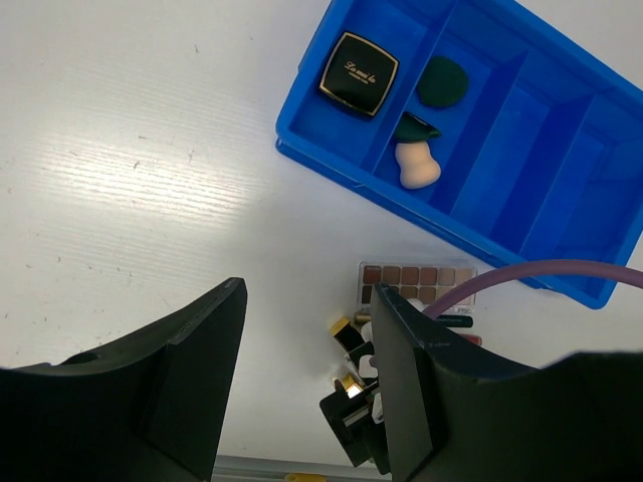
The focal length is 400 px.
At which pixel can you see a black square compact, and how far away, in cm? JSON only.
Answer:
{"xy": [359, 73], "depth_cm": 36.9}

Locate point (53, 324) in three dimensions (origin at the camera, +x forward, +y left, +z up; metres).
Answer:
(0.360, 0.247, -0.074)

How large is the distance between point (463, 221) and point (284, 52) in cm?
25.0

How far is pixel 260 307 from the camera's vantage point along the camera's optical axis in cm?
39.3

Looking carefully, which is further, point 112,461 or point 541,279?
point 541,279

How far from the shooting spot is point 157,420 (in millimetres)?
74

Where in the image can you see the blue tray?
(332, 155)

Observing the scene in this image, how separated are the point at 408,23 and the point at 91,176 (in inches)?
13.26

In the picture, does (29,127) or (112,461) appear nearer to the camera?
(112,461)

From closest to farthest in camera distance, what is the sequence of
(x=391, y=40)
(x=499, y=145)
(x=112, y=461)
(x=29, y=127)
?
(x=112, y=461), (x=29, y=127), (x=391, y=40), (x=499, y=145)

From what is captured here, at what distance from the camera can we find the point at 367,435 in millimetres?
272

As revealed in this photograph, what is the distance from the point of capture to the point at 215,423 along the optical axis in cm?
11.3

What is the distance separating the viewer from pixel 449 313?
429mm

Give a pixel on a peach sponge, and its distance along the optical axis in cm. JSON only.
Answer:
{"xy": [417, 166], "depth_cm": 37.3}

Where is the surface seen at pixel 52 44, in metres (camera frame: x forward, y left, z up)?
(0.343, 0.236, 0.176)

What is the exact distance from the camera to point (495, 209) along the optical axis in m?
0.427

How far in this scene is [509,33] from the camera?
35.0 centimetres

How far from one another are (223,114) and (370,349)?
0.256 m

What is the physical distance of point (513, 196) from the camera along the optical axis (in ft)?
1.381

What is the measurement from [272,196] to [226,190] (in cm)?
4.4
